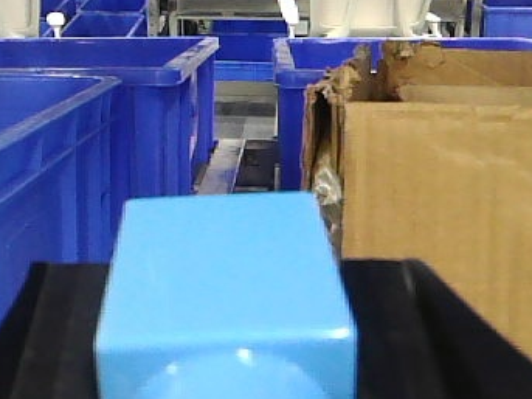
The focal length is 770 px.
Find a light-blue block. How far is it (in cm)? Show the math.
Location: (228, 339)
Edges: (96, 349), (355, 349)
Size in pixels = 355 - 96 = 259 px
Actual size: about 2.8 cm
Distance = focal length * actual size / size in pixels = 770 * 2.8 / 259 = 8.3 cm
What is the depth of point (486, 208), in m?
0.304
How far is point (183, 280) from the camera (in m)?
0.094
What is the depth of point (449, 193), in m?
0.306
